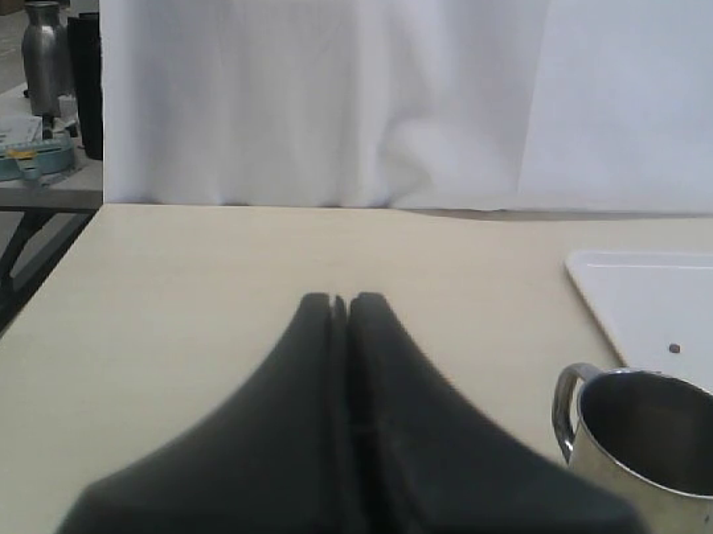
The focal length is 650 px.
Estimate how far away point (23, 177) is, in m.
0.820
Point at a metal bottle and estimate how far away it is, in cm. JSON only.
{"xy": [45, 37], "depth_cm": 102.3}
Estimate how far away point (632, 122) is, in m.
0.680
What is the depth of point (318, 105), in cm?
67.2
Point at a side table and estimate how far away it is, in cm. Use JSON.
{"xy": [24, 180], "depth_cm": 81.7}
